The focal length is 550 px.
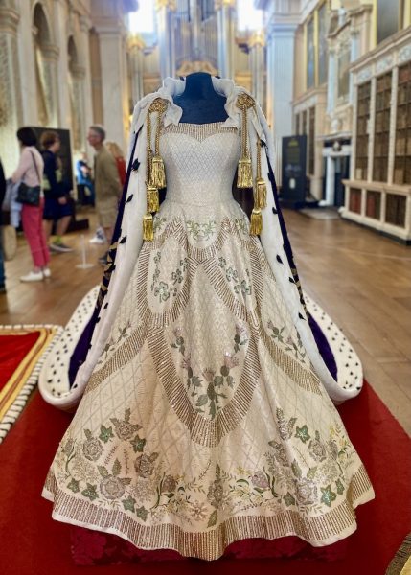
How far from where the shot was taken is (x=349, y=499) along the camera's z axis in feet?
5.16

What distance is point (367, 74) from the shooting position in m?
8.95

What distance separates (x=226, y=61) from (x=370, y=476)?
1970cm

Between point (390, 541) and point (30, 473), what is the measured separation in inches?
51.7

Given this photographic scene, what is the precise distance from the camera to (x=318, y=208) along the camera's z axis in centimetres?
1324

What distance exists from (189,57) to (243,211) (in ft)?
65.2

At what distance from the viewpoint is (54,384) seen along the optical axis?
2.77 metres

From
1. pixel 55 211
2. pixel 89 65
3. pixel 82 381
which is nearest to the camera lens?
pixel 82 381

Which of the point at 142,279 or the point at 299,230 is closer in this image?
the point at 142,279

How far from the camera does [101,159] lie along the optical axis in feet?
18.5

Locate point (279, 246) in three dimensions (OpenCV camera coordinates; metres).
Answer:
(0.26, -0.14, 1.94)

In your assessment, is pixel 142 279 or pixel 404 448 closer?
pixel 142 279

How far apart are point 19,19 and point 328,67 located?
7.26 metres

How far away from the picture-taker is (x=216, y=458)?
156 centimetres

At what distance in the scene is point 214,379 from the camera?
63.9 inches

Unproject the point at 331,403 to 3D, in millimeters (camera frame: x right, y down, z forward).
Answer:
(395, 366, 1718)

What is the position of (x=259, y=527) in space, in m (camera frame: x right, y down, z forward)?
(0.15, 0.69, 1.56)

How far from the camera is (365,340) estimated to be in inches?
141

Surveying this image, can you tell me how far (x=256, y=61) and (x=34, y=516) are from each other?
19.5m

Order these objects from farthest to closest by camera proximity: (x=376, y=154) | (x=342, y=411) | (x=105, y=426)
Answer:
1. (x=376, y=154)
2. (x=342, y=411)
3. (x=105, y=426)

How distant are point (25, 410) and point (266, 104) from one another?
17221mm

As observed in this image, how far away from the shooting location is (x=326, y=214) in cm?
1179

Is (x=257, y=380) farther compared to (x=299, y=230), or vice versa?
(x=299, y=230)
